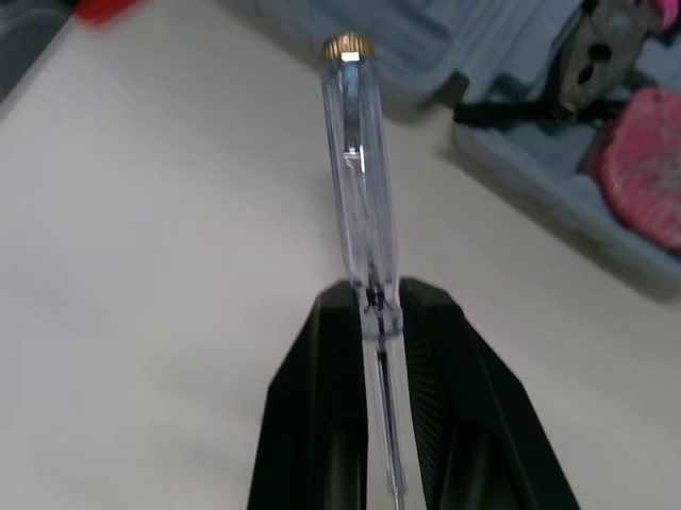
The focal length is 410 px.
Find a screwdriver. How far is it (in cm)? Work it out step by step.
Location: (348, 73)
Edge pixels: (348, 274), (396, 268)
Size in pixels = √((396 − 348)² + (274 − 268)²) = 48 px
Real size ≈ 1.1 cm
Depth = focal length × real size / size in pixels = 410 × 1.1 / 48 = 9.4 cm
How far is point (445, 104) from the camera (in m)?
0.162
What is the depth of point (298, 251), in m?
0.153
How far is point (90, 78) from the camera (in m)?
0.158
